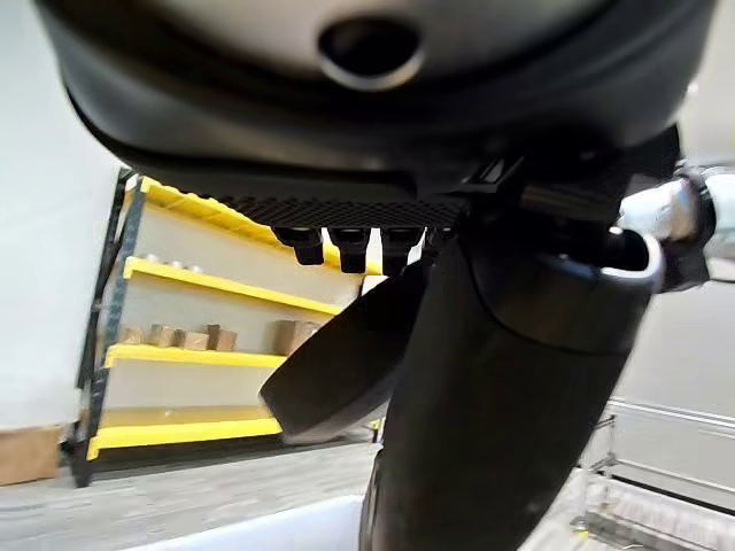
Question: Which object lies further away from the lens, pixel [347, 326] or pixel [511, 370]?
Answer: pixel [347, 326]

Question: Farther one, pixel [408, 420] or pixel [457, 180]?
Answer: pixel [408, 420]

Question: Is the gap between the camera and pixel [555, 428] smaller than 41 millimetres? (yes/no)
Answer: no

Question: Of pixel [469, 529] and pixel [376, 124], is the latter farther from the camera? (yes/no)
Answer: no

